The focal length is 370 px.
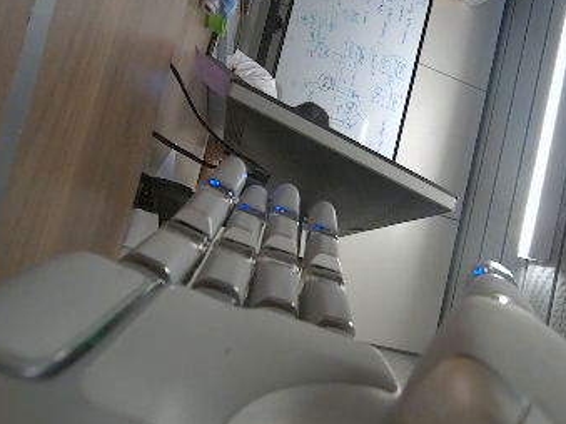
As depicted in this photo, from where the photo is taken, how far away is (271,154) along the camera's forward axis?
0.601 metres

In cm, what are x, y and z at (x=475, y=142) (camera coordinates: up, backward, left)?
(45.2, -240.7, -135.1)

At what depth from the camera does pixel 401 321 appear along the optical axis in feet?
7.526

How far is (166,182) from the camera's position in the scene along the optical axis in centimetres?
54.4

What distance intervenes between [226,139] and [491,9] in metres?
2.667

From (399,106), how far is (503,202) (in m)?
0.802

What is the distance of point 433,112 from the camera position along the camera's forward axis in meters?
2.386

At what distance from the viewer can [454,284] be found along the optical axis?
2.242 m

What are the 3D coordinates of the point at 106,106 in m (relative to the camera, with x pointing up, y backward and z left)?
(0.083, -0.348, 0.145)

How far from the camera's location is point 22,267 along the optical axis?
285 mm

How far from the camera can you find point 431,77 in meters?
2.388

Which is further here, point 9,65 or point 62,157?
point 62,157

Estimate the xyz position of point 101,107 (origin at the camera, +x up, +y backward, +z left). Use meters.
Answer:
(0.079, -0.337, 0.144)

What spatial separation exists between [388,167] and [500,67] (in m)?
2.376

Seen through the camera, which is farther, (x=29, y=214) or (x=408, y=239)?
(x=408, y=239)

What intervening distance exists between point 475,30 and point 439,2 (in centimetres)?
30.8

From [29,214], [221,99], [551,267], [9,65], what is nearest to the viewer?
[9,65]

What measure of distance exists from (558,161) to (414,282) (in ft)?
3.537

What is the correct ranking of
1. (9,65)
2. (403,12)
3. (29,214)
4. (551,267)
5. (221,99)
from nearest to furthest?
(9,65) → (29,214) → (221,99) → (551,267) → (403,12)

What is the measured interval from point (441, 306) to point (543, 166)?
1085 millimetres

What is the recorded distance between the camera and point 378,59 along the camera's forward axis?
1.998 m

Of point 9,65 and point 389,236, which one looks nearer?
point 9,65

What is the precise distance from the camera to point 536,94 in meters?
1.902
